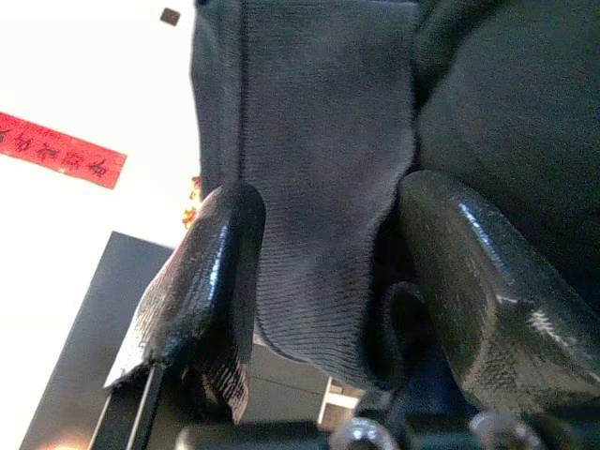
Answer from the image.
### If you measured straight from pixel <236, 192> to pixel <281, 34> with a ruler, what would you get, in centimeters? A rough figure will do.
7 cm.

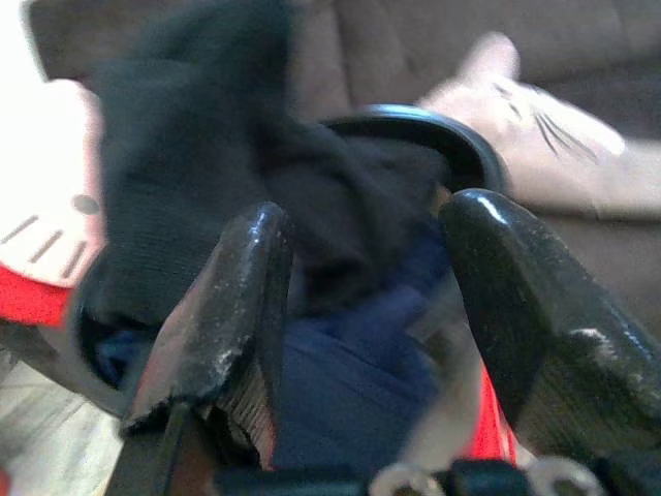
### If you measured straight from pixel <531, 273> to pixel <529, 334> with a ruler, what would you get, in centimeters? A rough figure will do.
1 cm.

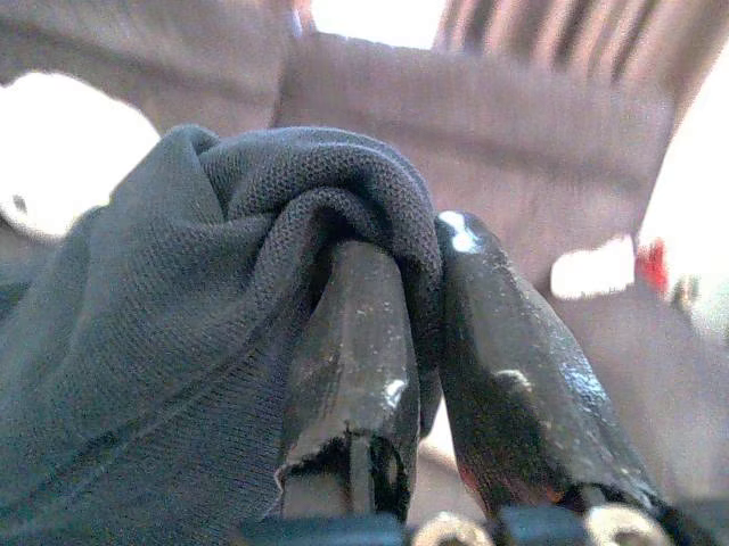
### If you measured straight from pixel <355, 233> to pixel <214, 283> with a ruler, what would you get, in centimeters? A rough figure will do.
3 cm.

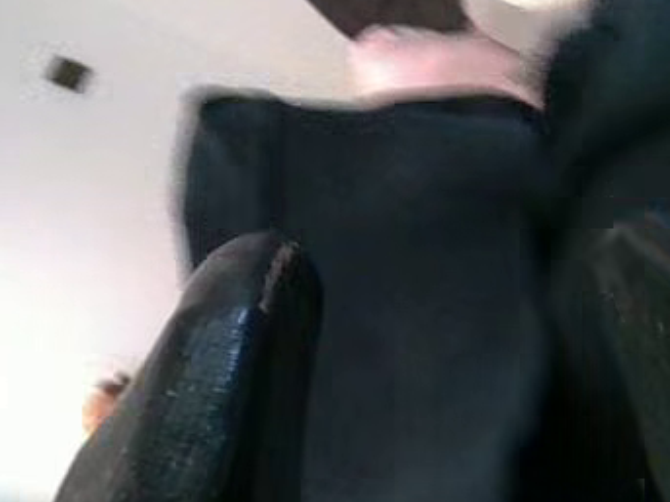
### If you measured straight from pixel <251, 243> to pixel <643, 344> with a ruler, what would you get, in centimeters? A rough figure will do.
5 cm.

